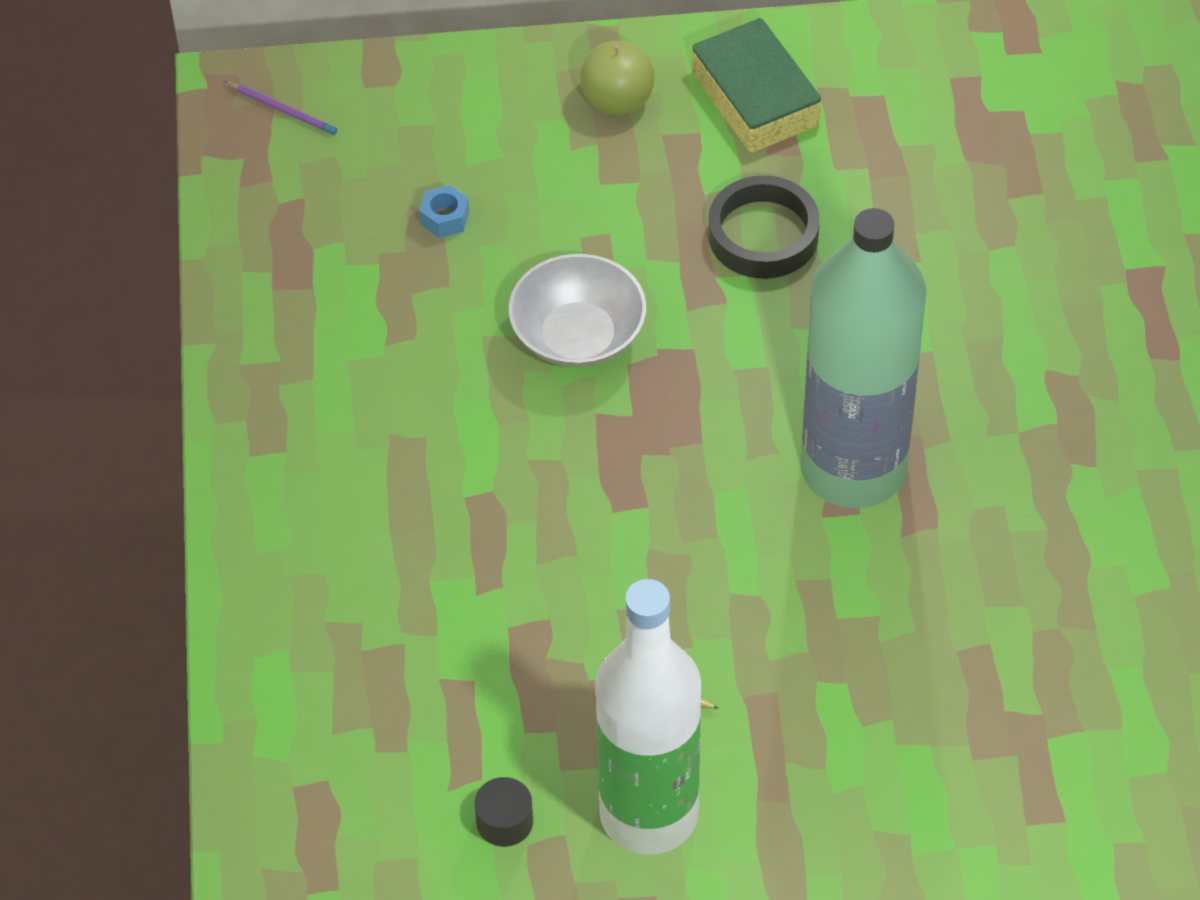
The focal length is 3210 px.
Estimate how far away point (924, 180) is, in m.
2.813
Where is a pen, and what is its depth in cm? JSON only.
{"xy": [284, 108], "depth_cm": 286.4}
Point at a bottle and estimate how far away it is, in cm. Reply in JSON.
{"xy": [862, 366], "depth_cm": 245.6}
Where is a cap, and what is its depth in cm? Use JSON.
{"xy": [503, 811], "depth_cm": 242.1}
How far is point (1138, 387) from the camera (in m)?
2.679
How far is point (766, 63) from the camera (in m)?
2.845
